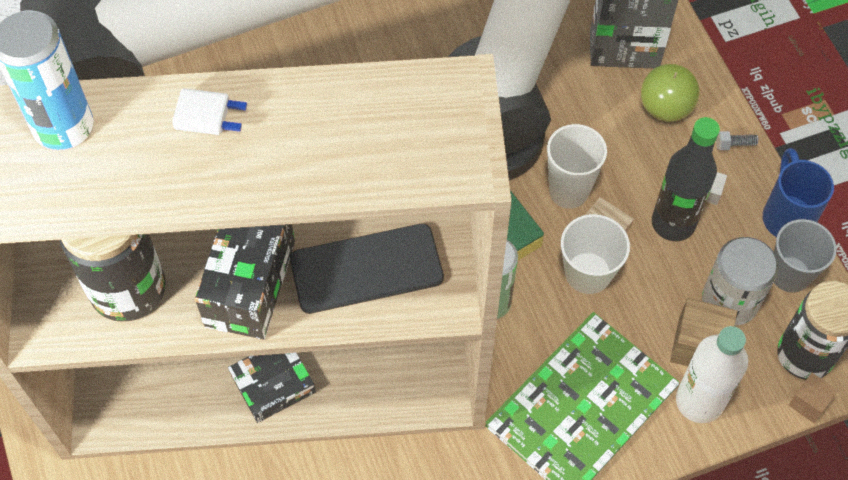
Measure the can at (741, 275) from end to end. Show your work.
True size: about 9.1 cm
Endpoints: (725, 306), (760, 241)
Size in the image = sqrt((760 - 725)^2 + (306 - 241)^2) = 74 px
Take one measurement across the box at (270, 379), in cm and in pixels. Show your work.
True size: about 8.2 cm
Endpoints: (242, 395), (302, 363)
Size in the image = sqrt((302 - 242)^2 + (395 - 363)^2) = 68 px
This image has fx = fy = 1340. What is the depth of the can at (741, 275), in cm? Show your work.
Depth = focal length * true size / size in the image = 1340 * 9.1 / 74 = 164.8 cm
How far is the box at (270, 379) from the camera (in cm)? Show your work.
Depth = focal length * true size / size in the image = 1340 * 8.2 / 68 = 161.6 cm
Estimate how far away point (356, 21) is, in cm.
192.2
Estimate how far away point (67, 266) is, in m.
1.414
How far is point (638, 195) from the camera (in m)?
1.790
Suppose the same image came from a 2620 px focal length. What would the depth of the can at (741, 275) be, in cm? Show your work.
Depth = focal length * true size / size in the image = 2620 * 9.1 / 74 = 322.2 cm
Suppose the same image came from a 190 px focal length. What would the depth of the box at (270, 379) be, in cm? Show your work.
Depth = focal length * true size / size in the image = 190 * 8.2 / 68 = 22.9 cm
